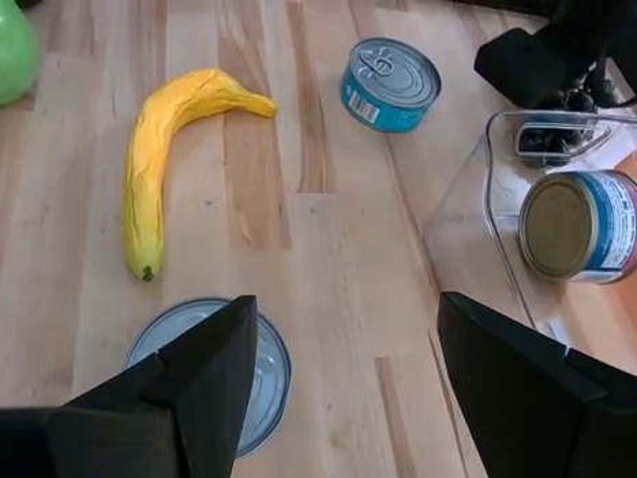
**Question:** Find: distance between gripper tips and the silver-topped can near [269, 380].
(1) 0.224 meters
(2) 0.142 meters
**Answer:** 2

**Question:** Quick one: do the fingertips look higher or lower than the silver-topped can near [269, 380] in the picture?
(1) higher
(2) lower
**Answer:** 1

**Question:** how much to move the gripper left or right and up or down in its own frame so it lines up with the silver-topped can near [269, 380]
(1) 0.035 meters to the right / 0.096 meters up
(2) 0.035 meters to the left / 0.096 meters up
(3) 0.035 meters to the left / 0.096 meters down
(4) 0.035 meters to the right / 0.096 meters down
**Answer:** 3

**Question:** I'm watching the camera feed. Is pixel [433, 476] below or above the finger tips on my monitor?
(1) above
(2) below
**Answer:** 2

